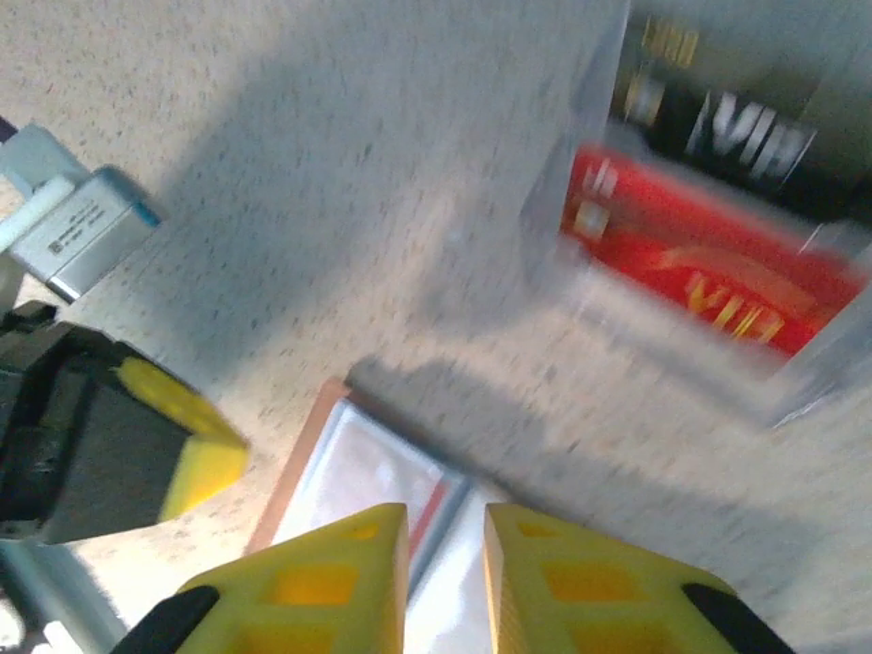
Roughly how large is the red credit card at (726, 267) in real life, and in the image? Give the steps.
Real size ≈ 8.5 cm
Endpoints: (569, 190), (830, 319)
Size in the image = √((830 − 569)² + (319 − 190)²) = 291 px
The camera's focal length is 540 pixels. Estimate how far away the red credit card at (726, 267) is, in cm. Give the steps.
Distance = focal length × real size ÷ size in the image = 540 × 8.5 ÷ 291 = 15.8 cm
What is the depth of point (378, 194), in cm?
25.1
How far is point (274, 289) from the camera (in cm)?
27.3
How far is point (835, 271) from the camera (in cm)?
14.2
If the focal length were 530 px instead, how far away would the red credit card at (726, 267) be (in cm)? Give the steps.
Distance = focal length × real size ÷ size in the image = 530 × 8.5 ÷ 291 = 15.5 cm
